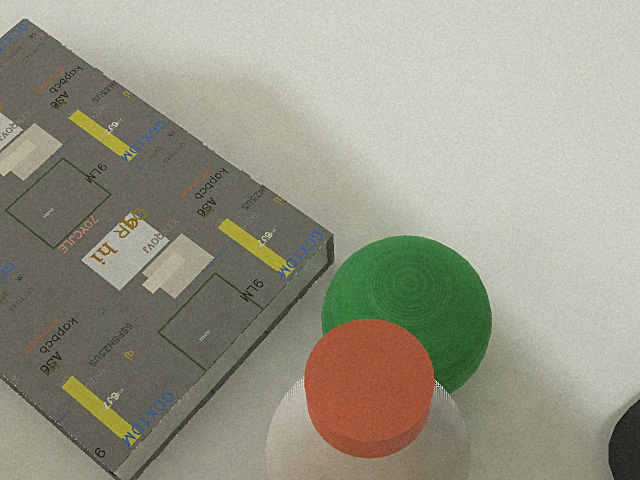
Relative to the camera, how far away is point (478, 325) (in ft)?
1.255

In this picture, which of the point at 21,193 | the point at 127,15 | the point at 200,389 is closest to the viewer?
the point at 200,389

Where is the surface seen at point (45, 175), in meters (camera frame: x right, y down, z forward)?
(-0.120, -0.028, 0.452)

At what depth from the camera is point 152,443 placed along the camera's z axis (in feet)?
1.342

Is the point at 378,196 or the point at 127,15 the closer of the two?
the point at 378,196

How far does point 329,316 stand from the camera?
1.284 ft

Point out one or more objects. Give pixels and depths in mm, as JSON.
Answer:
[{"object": "book", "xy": [129, 257], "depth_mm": 431}]

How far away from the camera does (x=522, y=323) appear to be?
438mm

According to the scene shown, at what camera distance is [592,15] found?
51.7 cm

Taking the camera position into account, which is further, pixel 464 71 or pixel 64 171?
pixel 464 71

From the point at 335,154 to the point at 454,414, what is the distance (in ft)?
0.729

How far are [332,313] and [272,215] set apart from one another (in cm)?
6.7

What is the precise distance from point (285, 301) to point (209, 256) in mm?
38

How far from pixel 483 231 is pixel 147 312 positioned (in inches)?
6.02

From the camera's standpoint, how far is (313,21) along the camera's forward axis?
1.711 feet

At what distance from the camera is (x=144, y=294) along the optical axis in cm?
42.2

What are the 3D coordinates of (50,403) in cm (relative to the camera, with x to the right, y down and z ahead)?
(-10.5, 6.4, 40.1)

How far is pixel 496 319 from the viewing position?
17.32 inches
